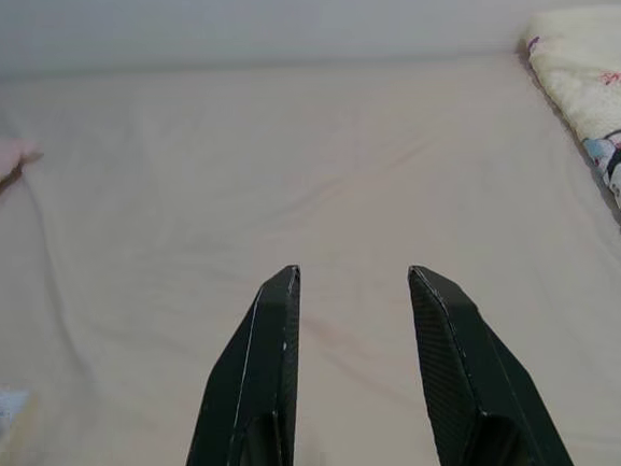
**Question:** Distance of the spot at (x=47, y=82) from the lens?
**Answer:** 0.970 m.

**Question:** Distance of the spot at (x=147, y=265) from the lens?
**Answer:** 0.557 m.

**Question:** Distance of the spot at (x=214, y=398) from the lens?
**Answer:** 0.070 m.

